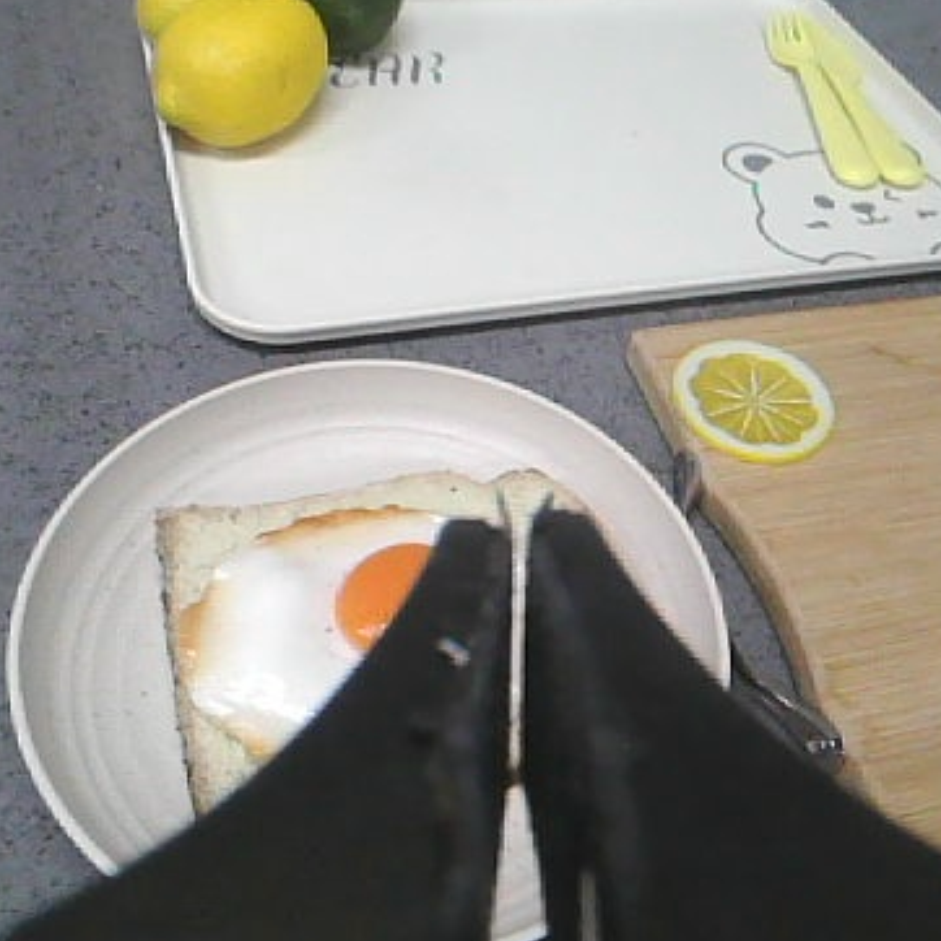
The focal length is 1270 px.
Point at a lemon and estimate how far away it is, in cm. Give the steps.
Pixel: (747, 396)
Endpoints: (674, 401), (833, 401)
Apparent size = 833 − 674 = 159 px
Physical size ≈ 6.0 cm
Distance from the camera = focal length × physical size / apparent size = 1270 × 6.0 / 159 = 47.9 cm
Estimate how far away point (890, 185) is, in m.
0.608
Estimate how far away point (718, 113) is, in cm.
64.1
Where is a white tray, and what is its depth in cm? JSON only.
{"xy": [554, 144], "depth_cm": 60.3}
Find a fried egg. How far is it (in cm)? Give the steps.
Pixel: (289, 612)
Endpoints: (206, 713), (373, 511)
Apparent size = √((373 − 206)² + (713 − 511)²) = 262 px
Physical size ≈ 7.7 cm
Distance from the camera = focal length × physical size / apparent size = 1270 × 7.7 / 262 = 37.3 cm
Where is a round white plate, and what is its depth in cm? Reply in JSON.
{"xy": [300, 430], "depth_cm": 42.7}
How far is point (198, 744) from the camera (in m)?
0.332
